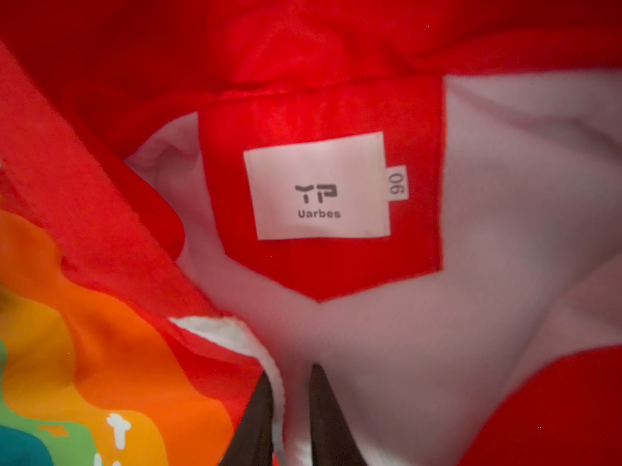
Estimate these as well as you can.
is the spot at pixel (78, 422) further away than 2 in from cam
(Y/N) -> Y
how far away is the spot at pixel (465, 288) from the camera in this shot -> 3.3 in
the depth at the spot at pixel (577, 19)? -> 2.7 in
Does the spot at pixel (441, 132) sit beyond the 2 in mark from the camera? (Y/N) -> Y
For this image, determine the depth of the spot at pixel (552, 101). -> 2.8 in
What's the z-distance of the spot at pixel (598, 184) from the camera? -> 2.8 in
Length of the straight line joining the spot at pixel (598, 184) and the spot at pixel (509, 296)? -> 1.4 in
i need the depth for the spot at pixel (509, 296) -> 3.2 in
